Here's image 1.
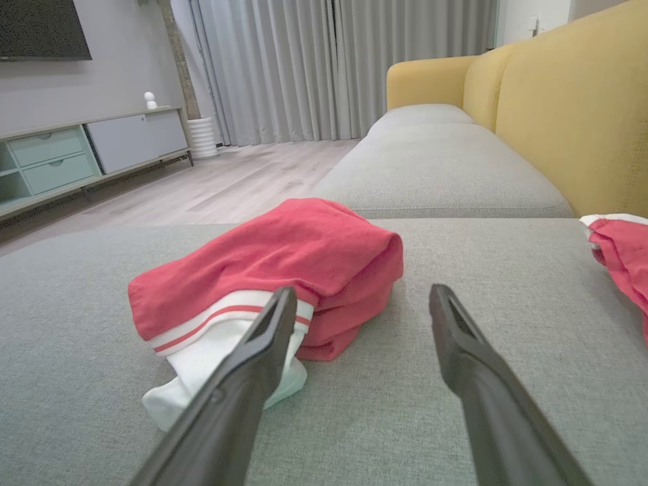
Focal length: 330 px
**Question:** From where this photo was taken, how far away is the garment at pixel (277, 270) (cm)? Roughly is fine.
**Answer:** approx. 21 centimetres

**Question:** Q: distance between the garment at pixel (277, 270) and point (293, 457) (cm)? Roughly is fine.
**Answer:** approx. 11 centimetres

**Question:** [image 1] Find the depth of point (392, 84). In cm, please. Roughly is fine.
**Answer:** approx. 264 centimetres

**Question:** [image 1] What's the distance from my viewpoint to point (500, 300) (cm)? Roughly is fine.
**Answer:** approx. 26 centimetres

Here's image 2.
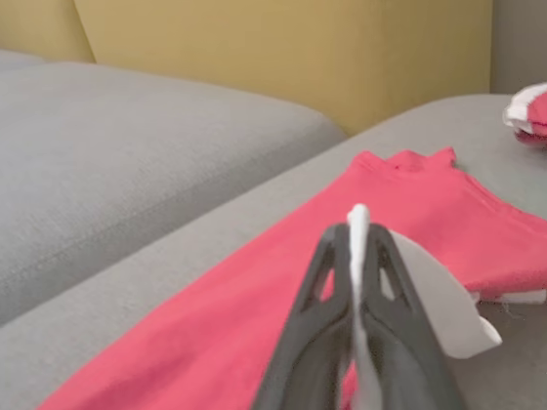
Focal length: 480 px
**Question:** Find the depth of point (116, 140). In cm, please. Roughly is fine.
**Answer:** approx. 62 centimetres

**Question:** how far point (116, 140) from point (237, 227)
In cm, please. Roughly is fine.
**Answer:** approx. 33 centimetres

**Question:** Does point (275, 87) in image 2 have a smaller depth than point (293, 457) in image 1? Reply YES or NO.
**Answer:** NO

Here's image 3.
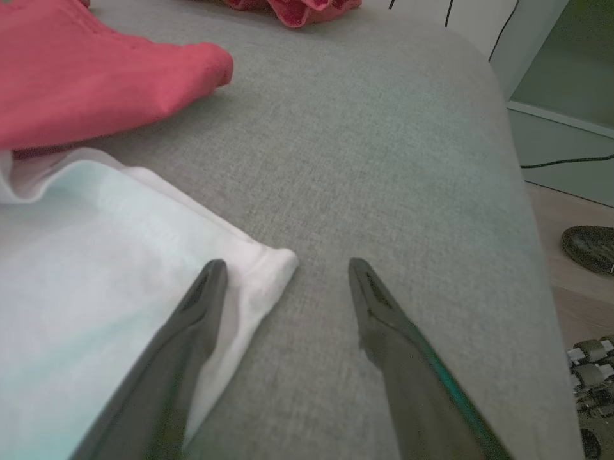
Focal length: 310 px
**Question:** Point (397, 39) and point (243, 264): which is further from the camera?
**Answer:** point (397, 39)

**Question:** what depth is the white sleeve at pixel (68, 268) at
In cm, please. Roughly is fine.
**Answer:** approx. 9 centimetres

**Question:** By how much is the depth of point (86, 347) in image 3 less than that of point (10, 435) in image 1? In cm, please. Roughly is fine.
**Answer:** 14 centimetres

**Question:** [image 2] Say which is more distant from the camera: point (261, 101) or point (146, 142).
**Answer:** point (261, 101)

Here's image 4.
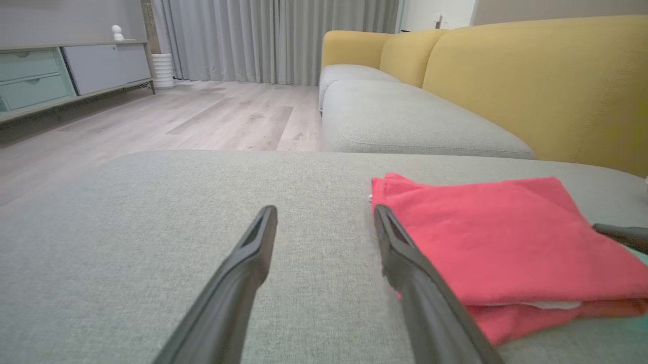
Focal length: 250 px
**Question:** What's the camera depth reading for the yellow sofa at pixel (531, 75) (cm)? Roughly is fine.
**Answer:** approx. 72 centimetres

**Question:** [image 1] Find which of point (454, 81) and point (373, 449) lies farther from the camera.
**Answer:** point (454, 81)

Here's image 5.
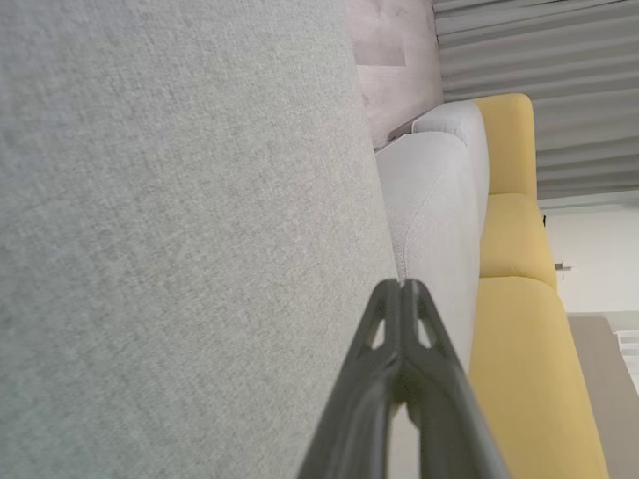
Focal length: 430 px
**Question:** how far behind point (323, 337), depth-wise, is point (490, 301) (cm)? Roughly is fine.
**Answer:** approx. 123 centimetres

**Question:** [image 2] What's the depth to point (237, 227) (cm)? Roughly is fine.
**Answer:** approx. 35 centimetres

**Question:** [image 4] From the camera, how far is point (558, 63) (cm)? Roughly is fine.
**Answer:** approx. 63 centimetres

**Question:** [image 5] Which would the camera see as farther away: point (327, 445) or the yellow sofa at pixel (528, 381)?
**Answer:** the yellow sofa at pixel (528, 381)

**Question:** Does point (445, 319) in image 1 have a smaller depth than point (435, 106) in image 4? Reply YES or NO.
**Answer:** YES

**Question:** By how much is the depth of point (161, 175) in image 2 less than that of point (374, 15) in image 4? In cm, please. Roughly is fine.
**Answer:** 252 centimetres

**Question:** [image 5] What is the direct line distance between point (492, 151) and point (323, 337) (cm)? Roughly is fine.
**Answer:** approx. 268 centimetres

